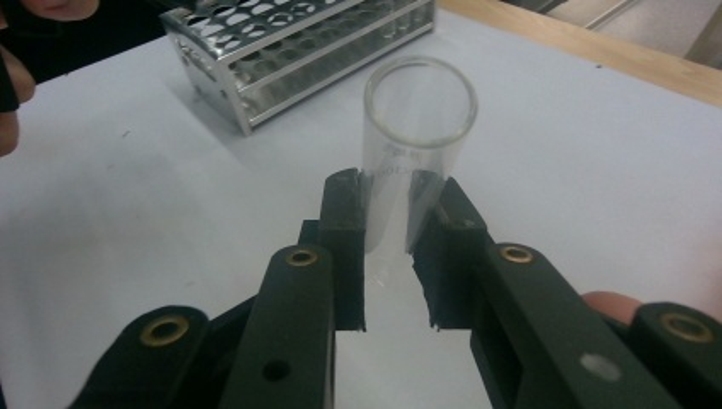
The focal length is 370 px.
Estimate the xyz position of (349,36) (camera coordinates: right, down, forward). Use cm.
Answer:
(-0.9, -15.2, 33.2)

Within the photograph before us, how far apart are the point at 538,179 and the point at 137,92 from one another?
0.38 metres

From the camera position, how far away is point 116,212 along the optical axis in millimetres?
272

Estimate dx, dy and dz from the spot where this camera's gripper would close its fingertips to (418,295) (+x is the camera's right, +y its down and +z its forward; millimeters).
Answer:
(25, 45, 106)

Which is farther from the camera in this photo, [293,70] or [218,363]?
[293,70]

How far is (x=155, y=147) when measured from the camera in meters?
0.31

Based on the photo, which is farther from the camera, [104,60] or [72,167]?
[104,60]

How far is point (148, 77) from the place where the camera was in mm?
382

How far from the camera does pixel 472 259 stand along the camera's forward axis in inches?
3.15

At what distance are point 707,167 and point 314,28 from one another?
0.32 meters

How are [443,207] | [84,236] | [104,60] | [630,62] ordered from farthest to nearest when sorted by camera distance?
[104,60] > [630,62] > [84,236] > [443,207]

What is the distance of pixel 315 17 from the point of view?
0.978 ft

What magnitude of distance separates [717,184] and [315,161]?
28.6 centimetres

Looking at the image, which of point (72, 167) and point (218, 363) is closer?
point (218, 363)

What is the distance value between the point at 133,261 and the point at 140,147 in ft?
0.39

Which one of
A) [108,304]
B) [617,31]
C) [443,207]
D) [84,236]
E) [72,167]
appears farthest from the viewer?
[617,31]

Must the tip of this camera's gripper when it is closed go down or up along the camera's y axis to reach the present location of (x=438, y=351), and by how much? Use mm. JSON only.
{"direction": "down", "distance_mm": 70}

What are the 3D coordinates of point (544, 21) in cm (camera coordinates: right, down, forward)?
(22.4, -22.4, 44.5)

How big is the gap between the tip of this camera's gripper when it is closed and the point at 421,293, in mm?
118

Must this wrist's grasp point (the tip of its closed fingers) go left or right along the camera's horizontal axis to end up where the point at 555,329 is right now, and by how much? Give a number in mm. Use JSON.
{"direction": "right", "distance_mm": 21}

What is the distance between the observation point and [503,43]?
384 millimetres

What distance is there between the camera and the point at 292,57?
12.03 inches

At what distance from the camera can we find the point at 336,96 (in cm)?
34.3

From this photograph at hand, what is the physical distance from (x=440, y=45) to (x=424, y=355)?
316 mm

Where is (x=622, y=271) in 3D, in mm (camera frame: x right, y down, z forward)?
(158, 40, 220)

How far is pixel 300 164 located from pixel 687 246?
0.867ft

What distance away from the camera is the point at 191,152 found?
307 millimetres
